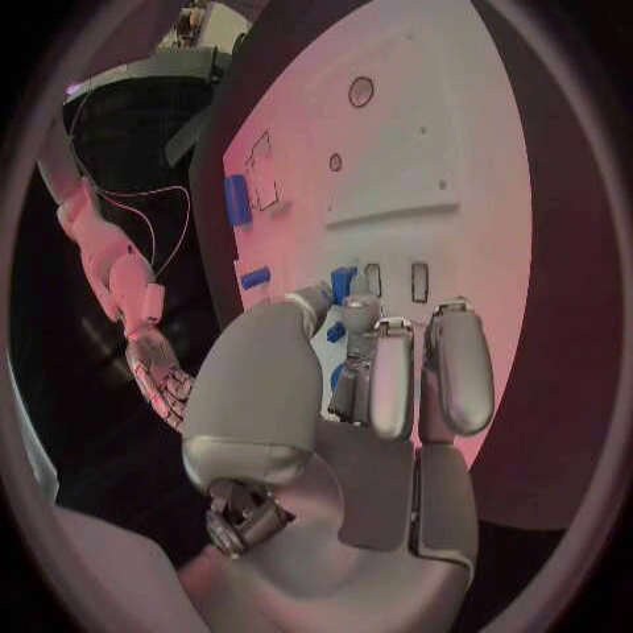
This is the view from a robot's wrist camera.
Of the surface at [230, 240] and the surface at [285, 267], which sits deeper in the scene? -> surface at [230, 240]
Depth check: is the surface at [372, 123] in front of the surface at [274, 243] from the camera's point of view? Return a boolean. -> True
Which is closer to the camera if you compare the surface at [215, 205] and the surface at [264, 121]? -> surface at [264, 121]
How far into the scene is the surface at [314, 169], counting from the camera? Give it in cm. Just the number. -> 14.4
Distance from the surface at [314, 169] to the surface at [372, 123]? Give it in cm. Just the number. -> 6.4
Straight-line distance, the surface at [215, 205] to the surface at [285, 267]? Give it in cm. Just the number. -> 26.3
